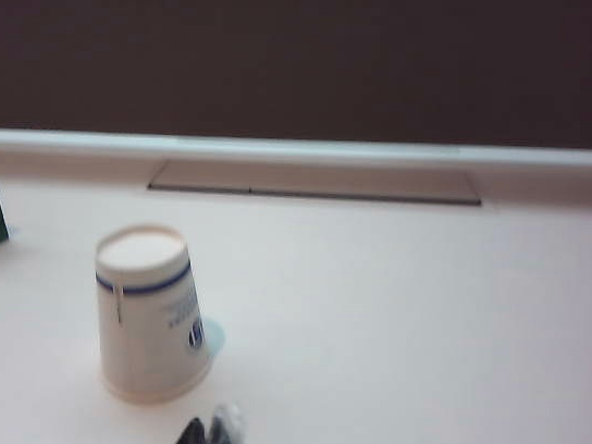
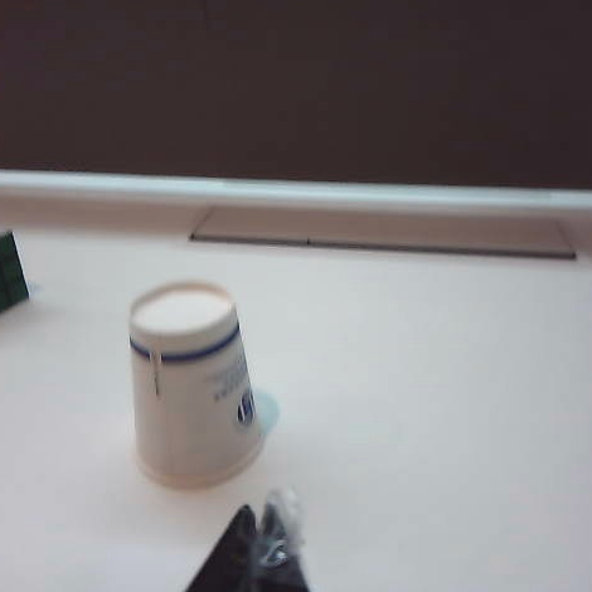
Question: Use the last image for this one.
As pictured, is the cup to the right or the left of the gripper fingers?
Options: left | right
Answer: left

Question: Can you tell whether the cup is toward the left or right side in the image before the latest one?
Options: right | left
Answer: left

